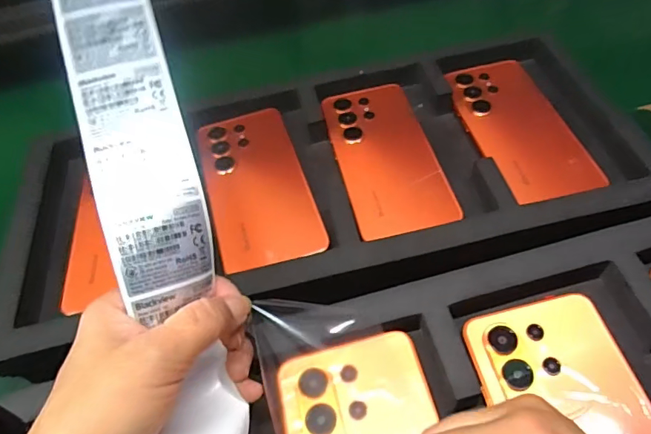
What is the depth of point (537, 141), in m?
0.394
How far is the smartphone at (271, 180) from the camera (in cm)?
37.9
